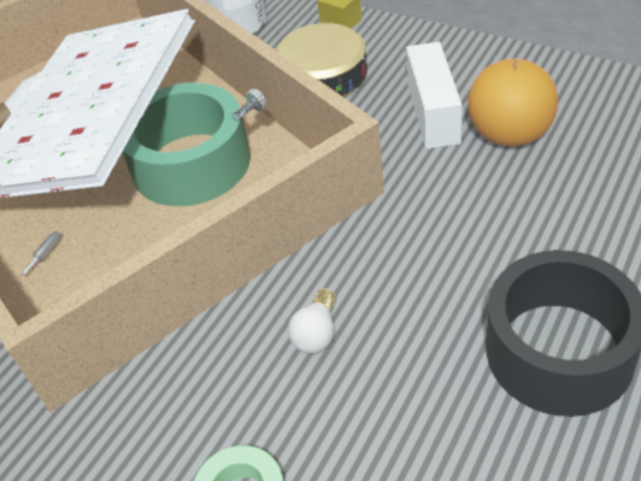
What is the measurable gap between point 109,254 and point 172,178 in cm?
7.8

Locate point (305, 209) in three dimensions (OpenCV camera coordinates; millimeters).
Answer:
(-11, -23, 611)

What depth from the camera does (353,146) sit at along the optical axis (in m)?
0.606

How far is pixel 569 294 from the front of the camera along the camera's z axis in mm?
558

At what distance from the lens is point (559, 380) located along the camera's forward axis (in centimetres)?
48.6

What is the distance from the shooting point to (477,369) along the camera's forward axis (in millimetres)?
544

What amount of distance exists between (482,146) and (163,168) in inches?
10.47

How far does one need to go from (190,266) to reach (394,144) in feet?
0.750

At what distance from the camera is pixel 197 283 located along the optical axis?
581 millimetres

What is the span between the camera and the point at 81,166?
1.951ft

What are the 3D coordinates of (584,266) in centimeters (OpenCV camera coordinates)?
(17.3, 1.7, 53.1)

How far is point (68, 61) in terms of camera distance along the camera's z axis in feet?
2.368

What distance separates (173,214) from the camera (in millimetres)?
669

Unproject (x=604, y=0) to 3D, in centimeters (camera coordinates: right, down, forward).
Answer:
(78.5, -66.2, 221.1)

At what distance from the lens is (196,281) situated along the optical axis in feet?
1.899

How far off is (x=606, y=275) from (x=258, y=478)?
254mm
